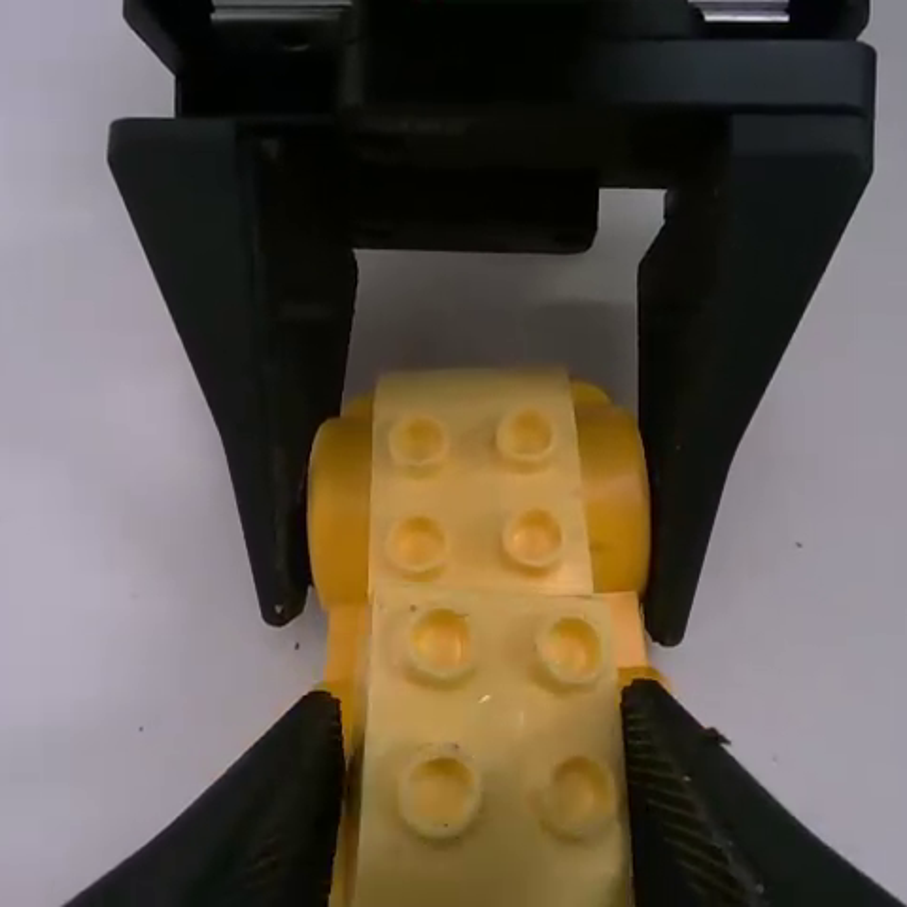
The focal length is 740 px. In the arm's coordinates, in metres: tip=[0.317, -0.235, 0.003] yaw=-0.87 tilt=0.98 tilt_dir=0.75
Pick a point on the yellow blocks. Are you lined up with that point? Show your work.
Yellow blocks: at (505, 718)
Where the gripper would land if lowered vertically: (482, 728)
Offset right in the image ≈ 0.002 m
Offset up in the image ≈ 0.001 m
Image right, in the arm's axes = (cos(yaw), sin(yaw)) = (cos(-0.87), sin(-0.87)) = (0.645, -0.764)
Image up, in the arm's axes = (-sin(yaw), cos(yaw)) = (0.764, 0.645)
Move = offset right × image right + offset up × image up = 0.002 × (0.645, -0.764) + 0.001 × (0.764, 0.645) = (0.002, -0.001) m
Target = tip + move = (0.317, -0.235) + (0.002, -0.001) = (0.319, -0.236) m
Distance to move = √(0.002² + (-0.001)²) = 0.002 m
Lined up (within 0.02 m)? 0.002 < 0.02, so yes
